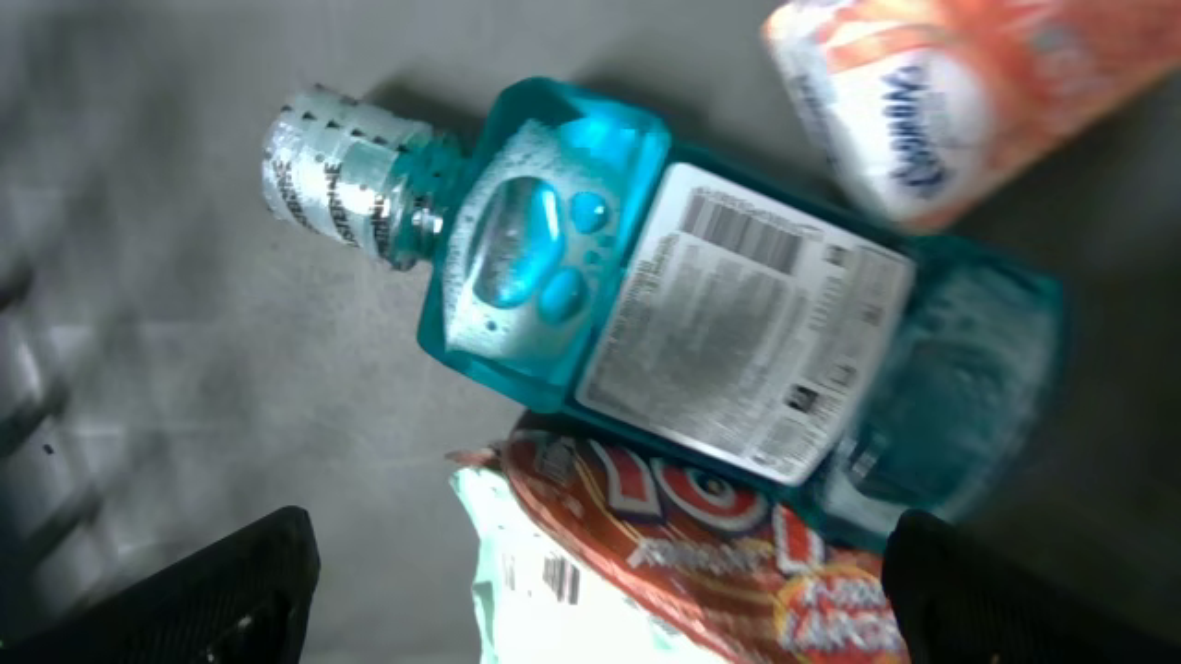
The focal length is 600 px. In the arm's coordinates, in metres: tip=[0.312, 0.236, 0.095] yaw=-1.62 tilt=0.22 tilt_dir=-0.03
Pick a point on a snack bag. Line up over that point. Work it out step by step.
Snack bag: pixel (711, 554)
Spot straight below the gripper: (591, 447)
Offset right in the image ≈ 0.027 m
Offset up in the image ≈ -0.023 m
Image right, in the arm's axes = (cos(yaw), sin(yaw)) = (cos(-1.62), sin(-1.62)) = (-0.049, -0.999)
Image up, in the arm's axes = (-sin(yaw), cos(yaw)) = (0.999, -0.049)
Move = offset right · image right + offset up · image up = 0.027 · (-0.049, -0.999) + (-0.023) · (0.999, -0.049) = (-0.024, -0.026) m
Goal = tip + move = (0.312, 0.236) + (-0.024, -0.026) = (0.288, 0.210) m
Length of the move = √((-0.024)² + (-0.026)²) = 0.035 m
Lined up before the move (within 0.02 m)? 0.035 ≥ 0.02, so no
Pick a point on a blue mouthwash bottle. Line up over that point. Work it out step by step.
Blue mouthwash bottle: pixel (818, 353)
Spot straight below the gripper: (591, 447)
Offset right in the image ≈ 0.048 m
Offset up in the image ≈ 0.022 m
Image right, in the arm's axes = (cos(yaw), sin(yaw)) = (cos(-1.62), sin(-1.62)) = (-0.049, -0.999)
Image up, in the arm's axes = (-sin(yaw), cos(yaw)) = (0.999, -0.049)
Move = offset right · image right + offset up · image up = 0.048 · (-0.049, -0.999) + 0.022 · (0.999, -0.049) = (0.020, -0.049) m
Goal = tip + move = (0.312, 0.236) + (0.020, -0.049) = (0.332, 0.187) m
Length of the move = √(0.020² + (-0.049)²) = 0.053 m
Lined up before the move (within 0.02 m)? 0.053 ≥ 0.02, so no
